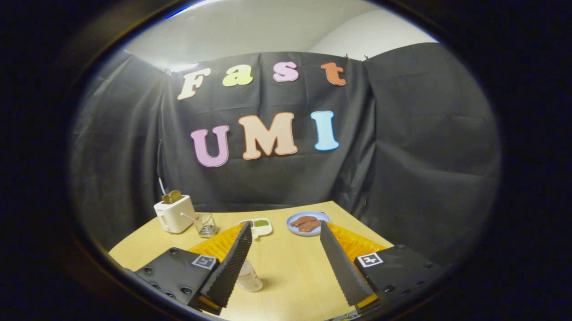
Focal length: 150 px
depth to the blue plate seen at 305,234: 48.8 cm
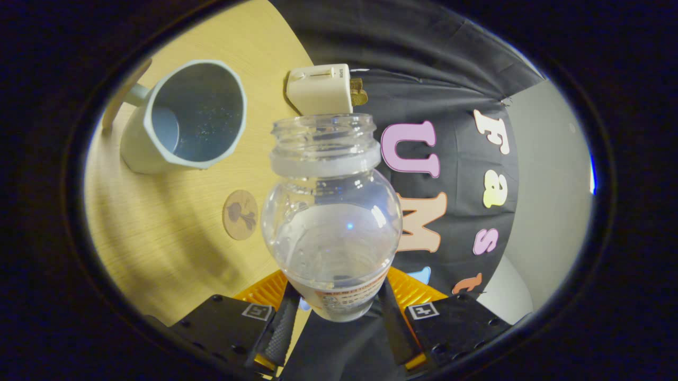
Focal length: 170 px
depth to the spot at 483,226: 77.8 cm
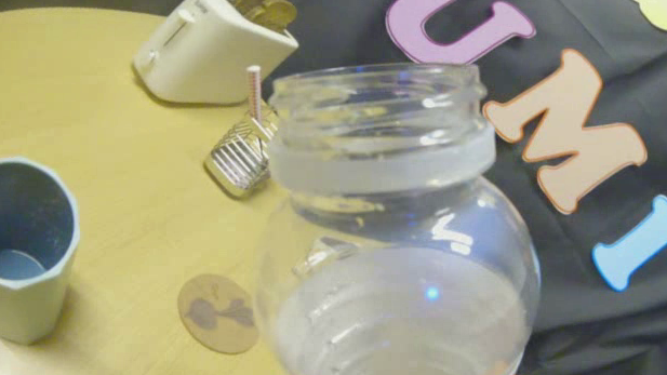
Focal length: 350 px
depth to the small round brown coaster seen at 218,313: 27.6 cm
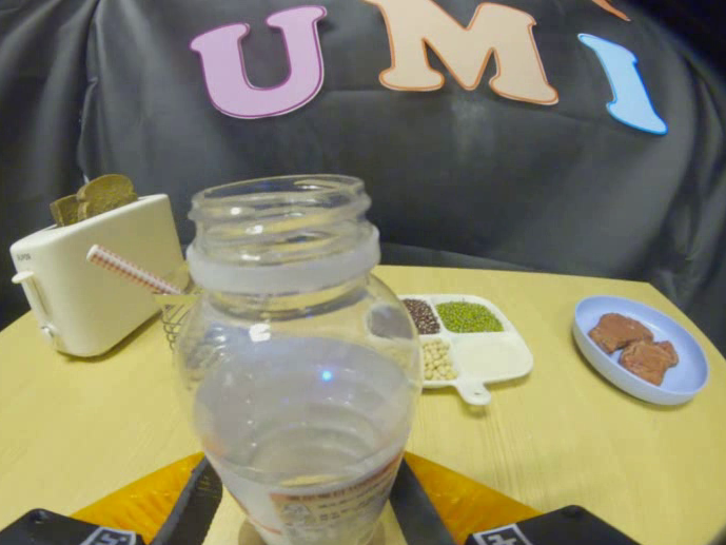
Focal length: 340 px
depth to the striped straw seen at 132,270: 21.0 cm
